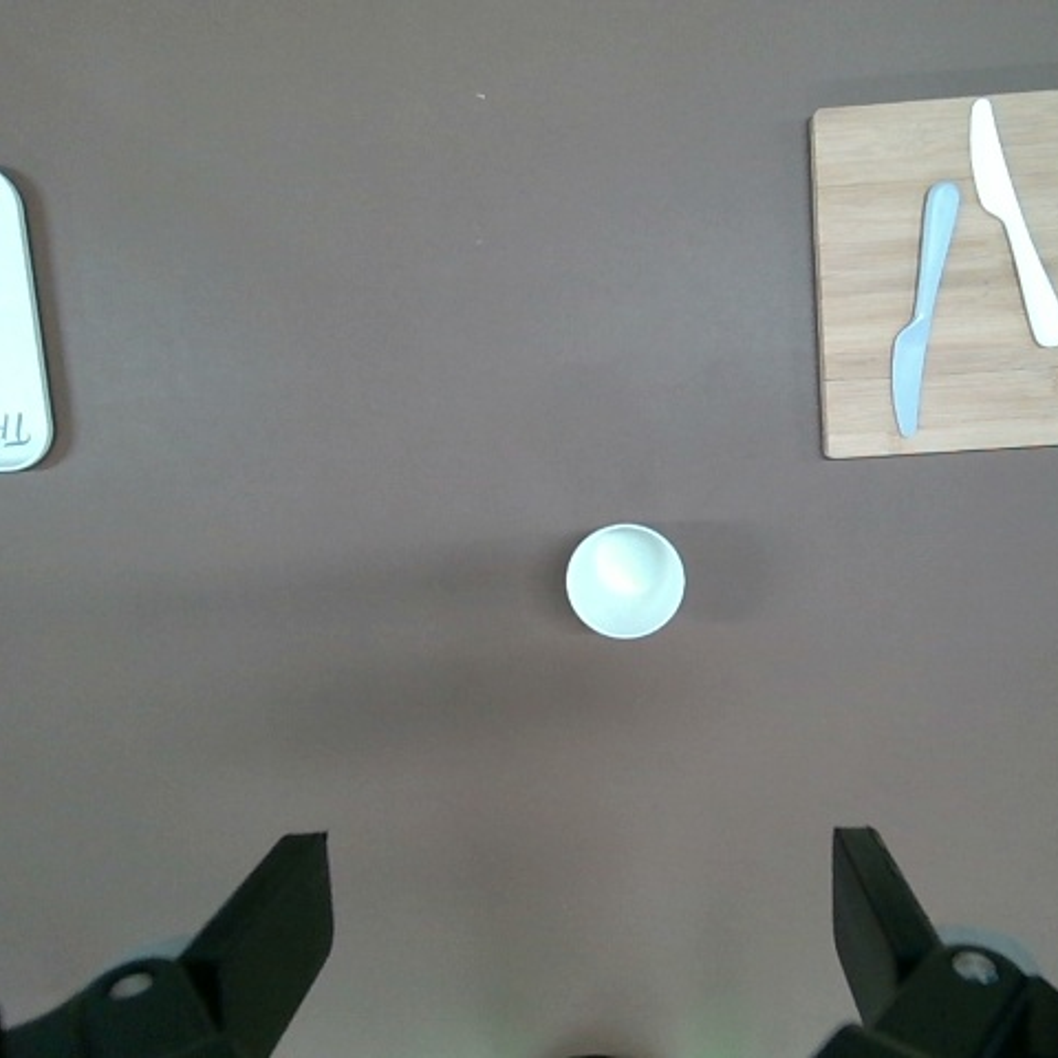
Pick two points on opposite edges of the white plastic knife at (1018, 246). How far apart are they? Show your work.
True size ≈ 16.9 cm
Opposite edges: (971, 114), (1053, 346)
Size in pixels = √((1053 − 971)² + (346 − 114)²) = 246 px
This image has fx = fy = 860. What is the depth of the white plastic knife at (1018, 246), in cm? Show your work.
Depth = focal length × true size / size in pixels = 860 × 16.9 / 246 = 59.1 cm
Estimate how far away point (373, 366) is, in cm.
62.0
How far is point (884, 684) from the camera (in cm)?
64.1
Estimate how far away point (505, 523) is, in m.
0.633
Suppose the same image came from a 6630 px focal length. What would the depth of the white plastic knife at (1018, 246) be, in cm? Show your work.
Depth = focal length × true size / size in pixels = 6630 × 16.9 / 246 = 455.5 cm
